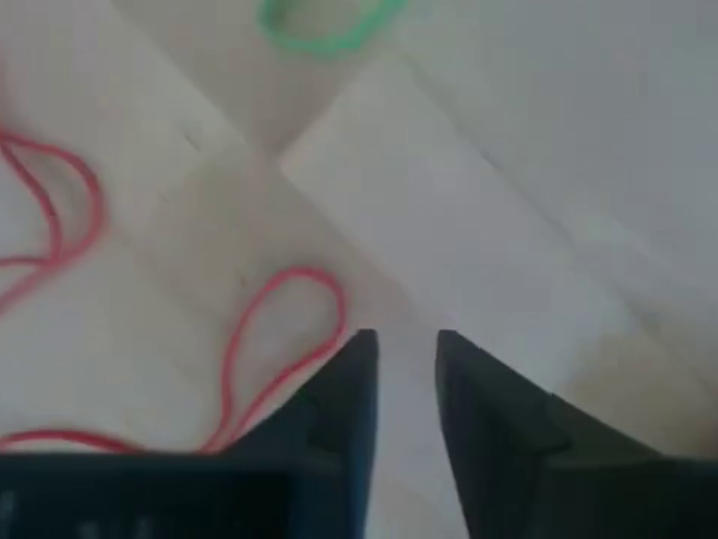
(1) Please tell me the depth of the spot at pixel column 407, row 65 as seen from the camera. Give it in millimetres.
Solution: Estimated at 135 mm.
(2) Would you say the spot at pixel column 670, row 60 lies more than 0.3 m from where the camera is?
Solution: no
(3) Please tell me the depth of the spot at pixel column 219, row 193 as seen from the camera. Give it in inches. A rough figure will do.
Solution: 6 in or so.
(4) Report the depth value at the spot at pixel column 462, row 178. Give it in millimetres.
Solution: Somewhere near 142 mm.
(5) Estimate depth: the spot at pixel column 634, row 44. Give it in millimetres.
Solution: Maybe 133 mm.
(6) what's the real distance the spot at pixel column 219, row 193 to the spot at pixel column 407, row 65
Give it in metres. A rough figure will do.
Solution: They're about 0.07 m apart.
